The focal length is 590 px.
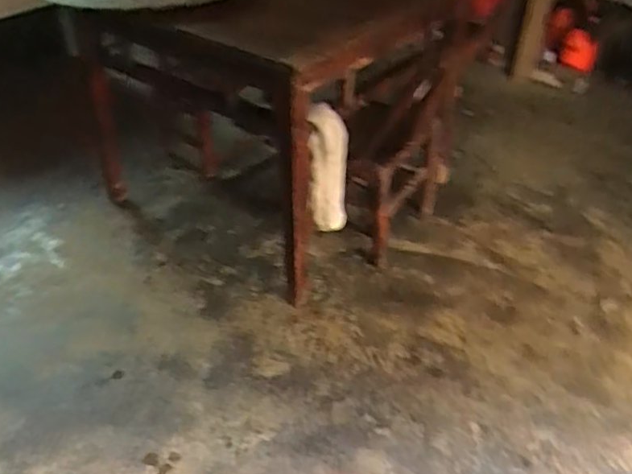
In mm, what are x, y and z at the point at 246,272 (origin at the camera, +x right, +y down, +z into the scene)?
(-191, 98, 1620)

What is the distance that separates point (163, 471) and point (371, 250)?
818mm

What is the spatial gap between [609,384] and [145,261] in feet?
3.946

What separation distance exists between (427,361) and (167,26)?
94.0 centimetres

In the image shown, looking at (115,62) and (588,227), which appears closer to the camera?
(115,62)

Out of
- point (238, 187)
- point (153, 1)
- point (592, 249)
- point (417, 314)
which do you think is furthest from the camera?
point (238, 187)

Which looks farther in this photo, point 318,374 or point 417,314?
point 417,314

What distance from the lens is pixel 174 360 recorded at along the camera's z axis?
54.03 inches

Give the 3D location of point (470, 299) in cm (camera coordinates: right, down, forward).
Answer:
(40.3, 16.4, 153.6)

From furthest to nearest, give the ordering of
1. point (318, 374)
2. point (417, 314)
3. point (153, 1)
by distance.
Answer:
point (417, 314)
point (318, 374)
point (153, 1)

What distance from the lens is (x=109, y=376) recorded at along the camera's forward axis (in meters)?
1.341

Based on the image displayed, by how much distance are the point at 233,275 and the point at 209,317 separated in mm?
161

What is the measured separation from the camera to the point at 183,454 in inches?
47.13

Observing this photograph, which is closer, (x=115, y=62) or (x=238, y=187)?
(x=115, y=62)

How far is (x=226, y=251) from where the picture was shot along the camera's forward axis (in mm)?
1715

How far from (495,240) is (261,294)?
26.89 inches

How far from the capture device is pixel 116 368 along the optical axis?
135.0cm

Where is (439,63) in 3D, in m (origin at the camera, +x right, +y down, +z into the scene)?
(0.303, -0.426, 1.453)

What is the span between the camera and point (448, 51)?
1440 mm

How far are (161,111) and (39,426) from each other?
1.107m

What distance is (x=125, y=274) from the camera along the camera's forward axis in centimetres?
158.3

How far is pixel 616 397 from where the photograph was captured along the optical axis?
4.344 ft

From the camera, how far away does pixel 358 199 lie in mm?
1656
